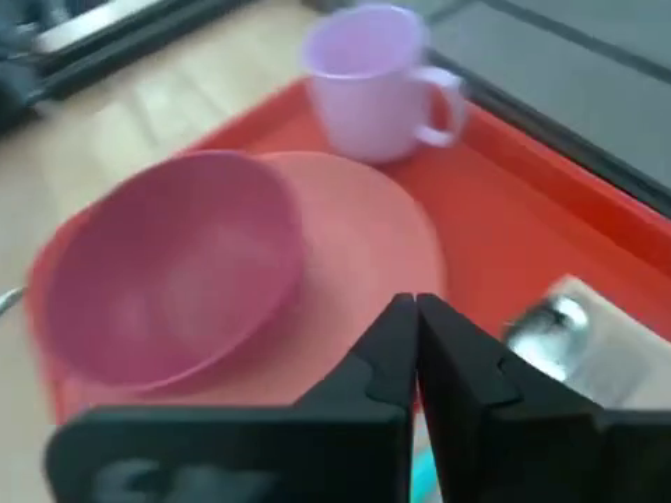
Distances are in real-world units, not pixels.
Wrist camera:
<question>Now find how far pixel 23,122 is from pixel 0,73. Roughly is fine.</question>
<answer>5 cm</answer>
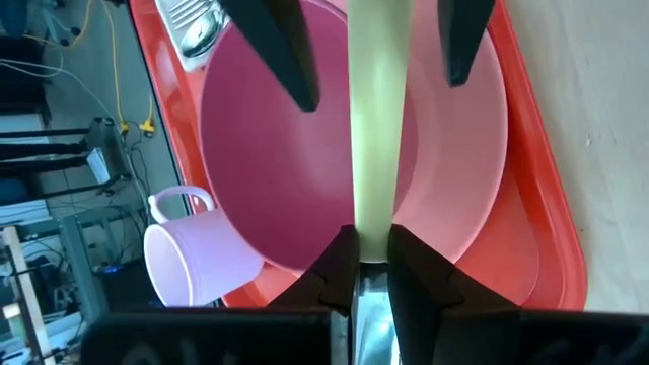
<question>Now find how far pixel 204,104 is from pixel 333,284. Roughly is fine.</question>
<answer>19 cm</answer>
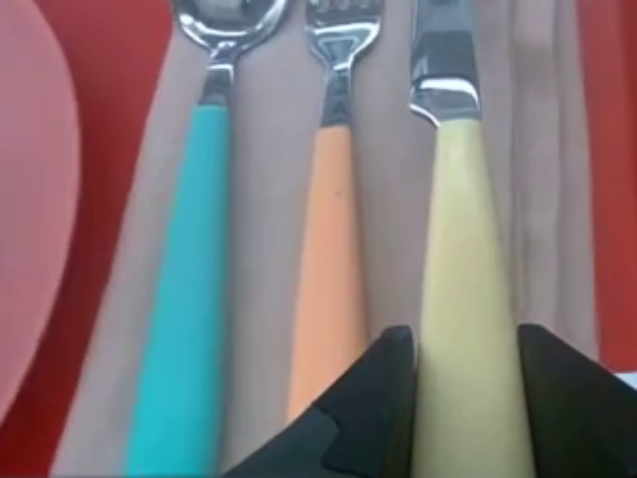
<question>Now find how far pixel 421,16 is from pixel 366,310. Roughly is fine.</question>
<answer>8 cm</answer>
